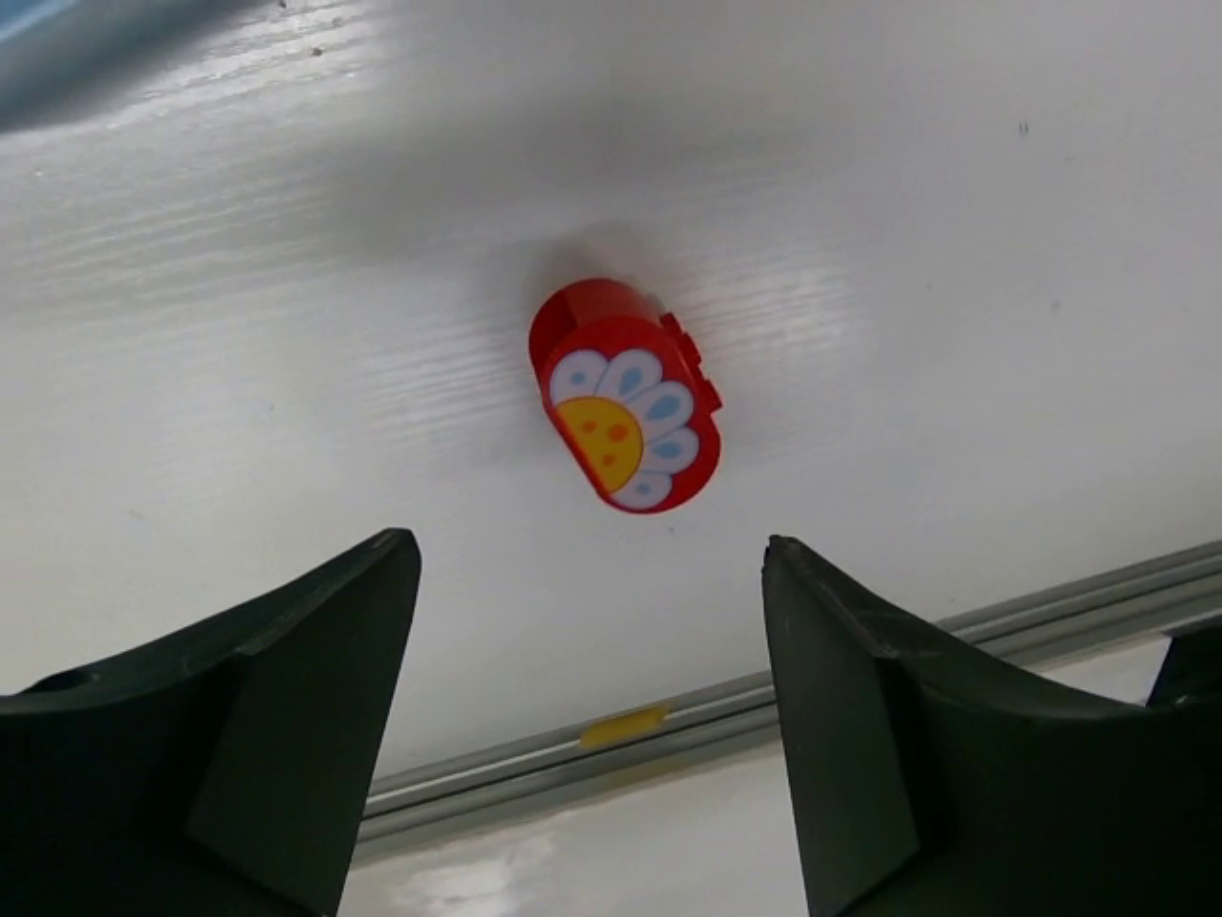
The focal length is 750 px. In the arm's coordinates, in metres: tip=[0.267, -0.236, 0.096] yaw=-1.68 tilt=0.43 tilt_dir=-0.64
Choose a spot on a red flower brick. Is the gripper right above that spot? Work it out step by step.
Red flower brick: at (627, 396)
Spot straight below the gripper: (527, 381)
Error right in the image ≈ 0.023 m
Error up in the image ≈ 0.008 m
Image right, in the arm's axes = (cos(yaw), sin(yaw)) = (cos(-1.68), sin(-1.68)) = (-0.109, -0.994)
Image up, in the arm's axes = (-sin(yaw), cos(yaw)) = (0.994, -0.109)
Move = error right × image right + error up × image up = 0.023 × (-0.109, -0.994) + 0.008 × (0.994, -0.109) = (0.005, -0.024) m
Goal = tip + move = (0.267, -0.236) + (0.005, -0.024) = (0.272, -0.260) m
Length of the move = √(0.005² + (-0.024)²) = 0.025 m
Lined up (within 0.02 m)? 0.025 ≥ 0.02, so no
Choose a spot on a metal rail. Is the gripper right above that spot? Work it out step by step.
Metal rail: at (745, 715)
Spot straight below the gripper: (527, 381)
Error right in the image ≈ 0.086 m
Error up in the image ≈ -0.164 m
Image right, in the arm's axes = (cos(yaw), sin(yaw)) = (cos(-1.68), sin(-1.68)) = (-0.109, -0.994)
Image up, in the arm's axes = (-sin(yaw), cos(yaw)) = (0.994, -0.109)
Move = error right × image right + error up × image up = 0.086 × (-0.109, -0.994) + (-0.164) × (0.994, -0.109) = (-0.172, -0.068) m
Goal = tip + move = (0.267, -0.236) + (-0.172, -0.068) = (0.095, -0.304) m
Length of the move = √((-0.172)² + (-0.068)²) = 0.185 m
Lined up (within 0.02 m)? 0.185 ≥ 0.02, so no
